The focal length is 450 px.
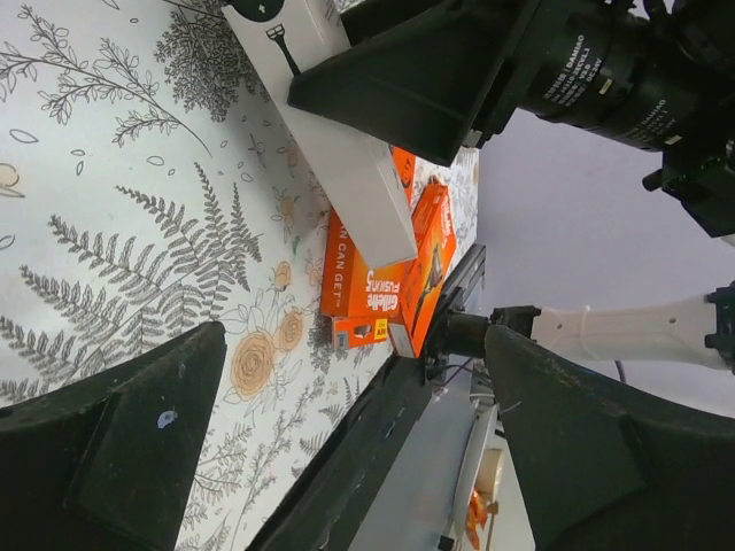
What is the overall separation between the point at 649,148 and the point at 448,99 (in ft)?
0.428

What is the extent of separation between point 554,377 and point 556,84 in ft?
0.540

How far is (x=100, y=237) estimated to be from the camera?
17.2 centimetres

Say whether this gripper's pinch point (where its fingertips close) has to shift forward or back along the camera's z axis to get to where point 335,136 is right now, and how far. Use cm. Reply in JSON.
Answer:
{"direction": "forward", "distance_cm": 7.0}

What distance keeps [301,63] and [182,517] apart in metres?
0.177

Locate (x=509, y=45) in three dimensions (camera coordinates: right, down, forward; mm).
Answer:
(58, -91, 173)

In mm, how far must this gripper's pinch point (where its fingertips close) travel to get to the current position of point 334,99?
111

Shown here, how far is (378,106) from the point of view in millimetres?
200

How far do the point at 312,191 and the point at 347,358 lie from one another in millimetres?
151

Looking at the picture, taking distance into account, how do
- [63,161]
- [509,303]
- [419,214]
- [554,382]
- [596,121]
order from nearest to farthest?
[554,382], [63,161], [596,121], [419,214], [509,303]

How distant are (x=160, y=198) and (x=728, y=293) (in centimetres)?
50.2

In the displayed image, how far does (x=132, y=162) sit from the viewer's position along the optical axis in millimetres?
181

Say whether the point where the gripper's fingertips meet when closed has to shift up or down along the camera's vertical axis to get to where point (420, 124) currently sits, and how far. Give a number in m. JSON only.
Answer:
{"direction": "up", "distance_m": 0.088}

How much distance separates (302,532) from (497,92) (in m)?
0.337

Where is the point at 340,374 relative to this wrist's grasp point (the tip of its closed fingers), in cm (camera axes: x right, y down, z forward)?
(-1.4, 6.1, 22.7)

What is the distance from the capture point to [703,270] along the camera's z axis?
29.10 inches

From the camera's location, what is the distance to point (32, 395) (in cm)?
15.6

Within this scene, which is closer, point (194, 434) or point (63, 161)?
point (194, 434)

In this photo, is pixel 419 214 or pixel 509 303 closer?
pixel 419 214

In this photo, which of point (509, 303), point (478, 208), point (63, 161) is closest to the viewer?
point (63, 161)

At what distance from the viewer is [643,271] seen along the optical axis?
2.565 ft

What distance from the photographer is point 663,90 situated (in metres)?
0.212

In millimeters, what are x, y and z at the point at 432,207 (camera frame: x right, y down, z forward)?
(81, -80, 497)

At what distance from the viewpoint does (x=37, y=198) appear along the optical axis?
0.151 meters

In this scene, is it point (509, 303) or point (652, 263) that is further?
point (509, 303)

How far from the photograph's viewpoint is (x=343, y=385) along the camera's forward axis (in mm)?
385

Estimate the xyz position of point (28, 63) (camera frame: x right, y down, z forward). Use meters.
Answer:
(-0.107, -0.070, 0.144)
